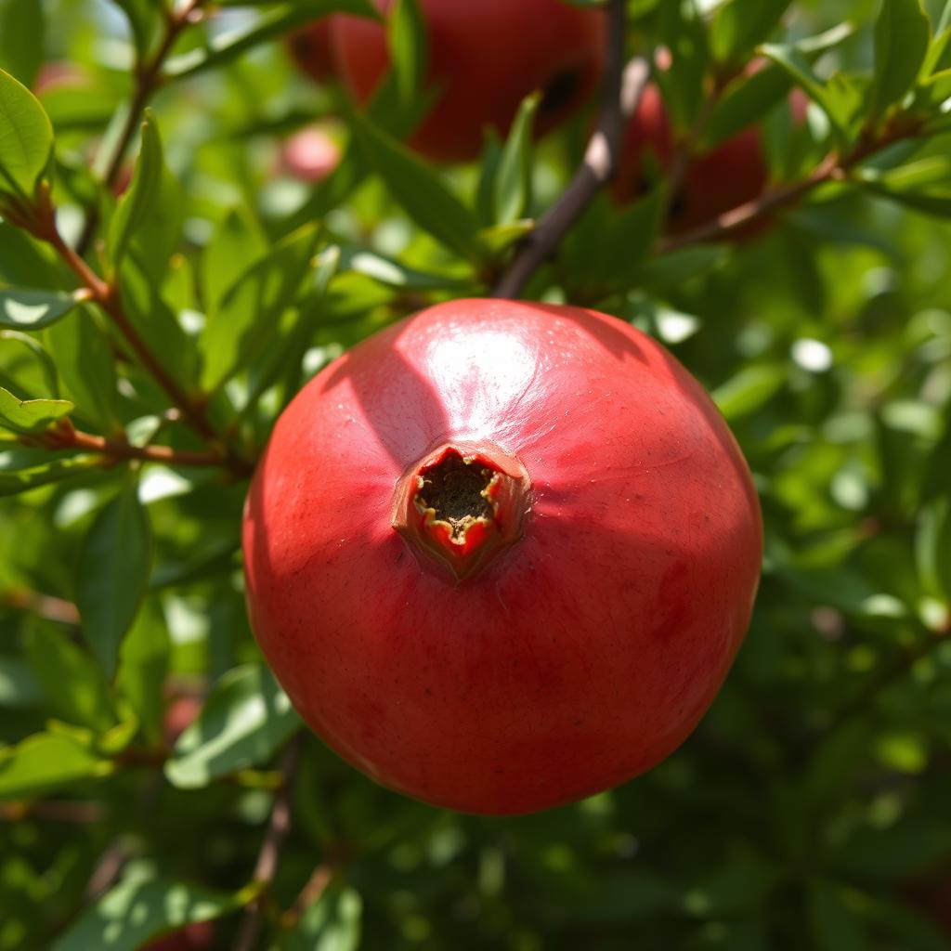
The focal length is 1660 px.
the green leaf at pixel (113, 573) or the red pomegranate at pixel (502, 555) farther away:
The green leaf.
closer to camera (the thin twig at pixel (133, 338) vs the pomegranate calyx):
The pomegranate calyx.
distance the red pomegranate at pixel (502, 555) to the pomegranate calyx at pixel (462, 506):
11 millimetres.
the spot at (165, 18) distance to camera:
399 millimetres.
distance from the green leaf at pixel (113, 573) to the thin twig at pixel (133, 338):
48 millimetres.
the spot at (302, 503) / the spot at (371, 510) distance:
15 millimetres.
